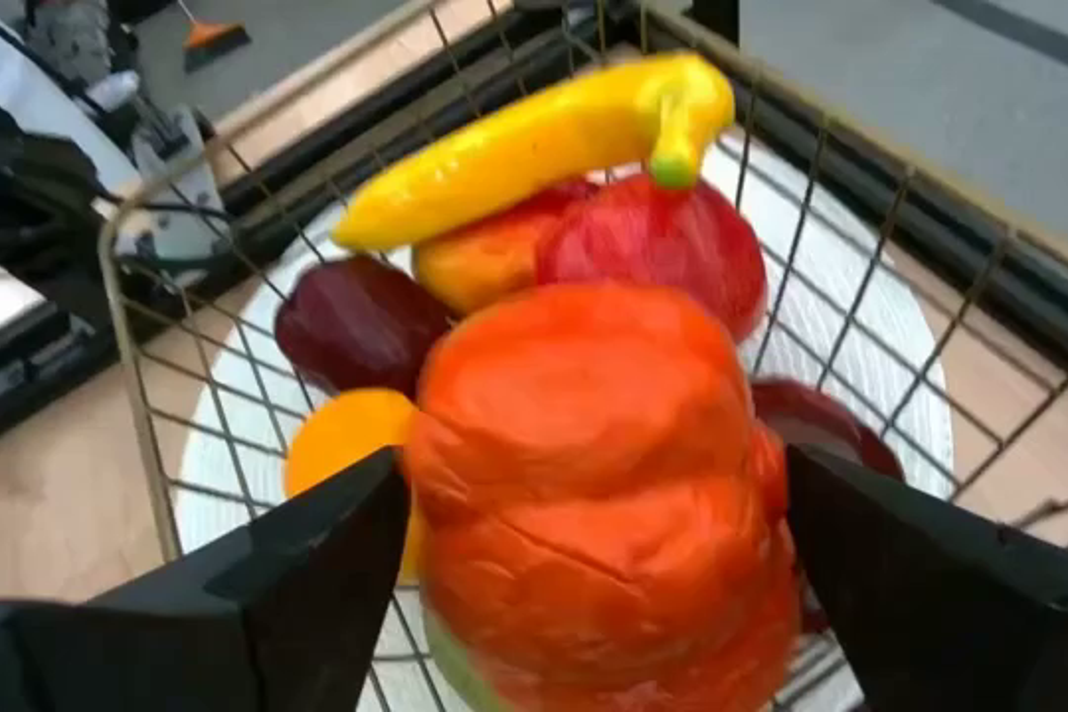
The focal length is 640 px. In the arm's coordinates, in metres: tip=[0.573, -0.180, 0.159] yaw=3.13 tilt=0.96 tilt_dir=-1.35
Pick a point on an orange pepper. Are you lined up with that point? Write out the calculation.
Orange pepper: at (588, 493)
Going straight down, the gripper lands at: (594, 468)
Gap right in the image ~ 0.003 m
Gap up in the image ~ -0.011 m
Image right, in the arm's axes = (cos(yaw), sin(yaw)) = (cos(3.13), sin(3.13)) = (-1.000, 0.012)
Image up, in the arm's axes = (-sin(yaw), cos(yaw)) = (-0.012, -1.000)
Move = gap right * image right + gap up * image up = 0.003 * (-1.000, 0.012) + (-0.011) * (-0.012, -1.000) = (-0.003, 0.011) m
New position = tip + move = (0.573, -0.180) + (-0.003, 0.011) = (0.570, -0.169) m
Length of the move = sqrt((-0.003)**2 + 0.011**2) = 0.011 m
Lined up (within 0.02 m)? 0.011 < 0.02, so yes
